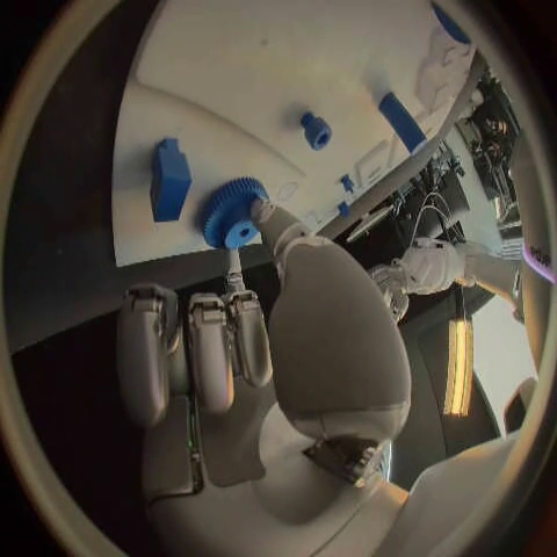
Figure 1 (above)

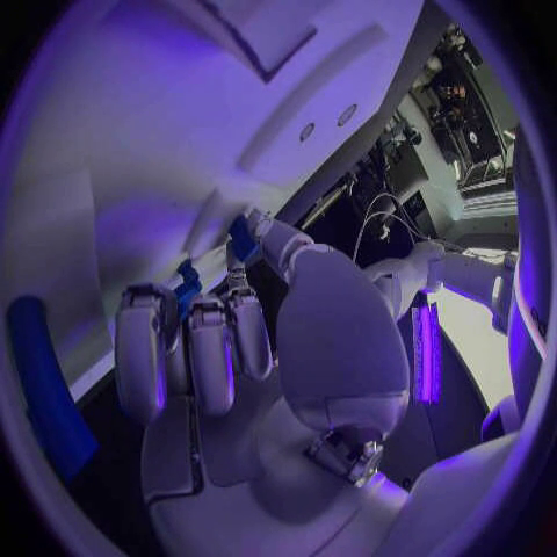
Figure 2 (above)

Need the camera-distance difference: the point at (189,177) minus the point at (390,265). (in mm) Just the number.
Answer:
-198
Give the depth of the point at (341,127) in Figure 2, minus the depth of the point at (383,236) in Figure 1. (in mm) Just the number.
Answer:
-2054
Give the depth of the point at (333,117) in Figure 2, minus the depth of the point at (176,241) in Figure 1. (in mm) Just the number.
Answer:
-45
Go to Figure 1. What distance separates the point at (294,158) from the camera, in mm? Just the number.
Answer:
116
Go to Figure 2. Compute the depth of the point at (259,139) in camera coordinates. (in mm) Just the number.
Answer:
72
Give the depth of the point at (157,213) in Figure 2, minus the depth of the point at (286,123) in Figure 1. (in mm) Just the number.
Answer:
-24
